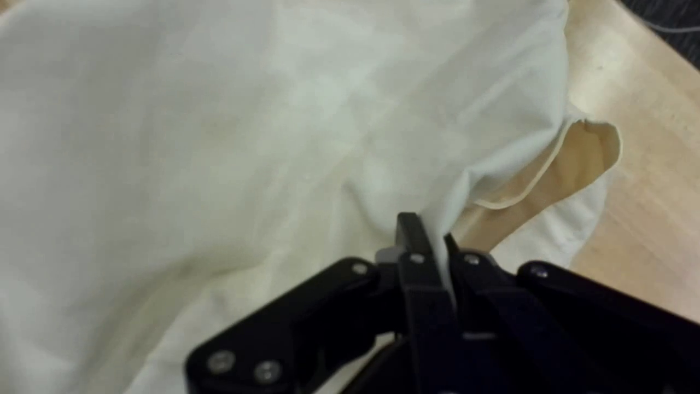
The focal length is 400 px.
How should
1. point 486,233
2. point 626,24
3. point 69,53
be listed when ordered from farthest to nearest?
point 626,24, point 486,233, point 69,53

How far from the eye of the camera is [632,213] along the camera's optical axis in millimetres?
253

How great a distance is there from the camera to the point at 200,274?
206 millimetres

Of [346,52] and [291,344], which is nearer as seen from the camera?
[291,344]

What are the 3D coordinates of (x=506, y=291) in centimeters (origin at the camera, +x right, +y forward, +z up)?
(4.0, 10.2, -2.4)

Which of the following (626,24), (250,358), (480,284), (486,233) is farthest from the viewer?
(626,24)

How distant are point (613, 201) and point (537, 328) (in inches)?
8.18

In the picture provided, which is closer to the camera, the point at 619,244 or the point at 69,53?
the point at 69,53

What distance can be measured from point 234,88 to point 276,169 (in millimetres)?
48

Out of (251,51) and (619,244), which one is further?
(619,244)

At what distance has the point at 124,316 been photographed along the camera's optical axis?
0.650 feet

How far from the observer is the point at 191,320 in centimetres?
19.9

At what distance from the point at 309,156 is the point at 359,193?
0.036 metres

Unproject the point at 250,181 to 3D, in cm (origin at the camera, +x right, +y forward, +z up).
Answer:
(-5.3, 21.4, 0.8)

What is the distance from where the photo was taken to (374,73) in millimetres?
221

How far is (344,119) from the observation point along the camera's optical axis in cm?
21.9

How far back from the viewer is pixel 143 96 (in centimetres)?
20.1

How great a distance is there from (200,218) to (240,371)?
139 millimetres

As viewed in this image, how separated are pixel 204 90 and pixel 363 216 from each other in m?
0.106

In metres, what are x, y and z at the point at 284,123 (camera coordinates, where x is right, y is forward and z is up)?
(-0.036, 0.218, 0.040)

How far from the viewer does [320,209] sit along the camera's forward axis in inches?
8.35

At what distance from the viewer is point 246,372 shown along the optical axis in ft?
0.266

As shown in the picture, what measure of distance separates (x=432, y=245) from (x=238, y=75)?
139 mm
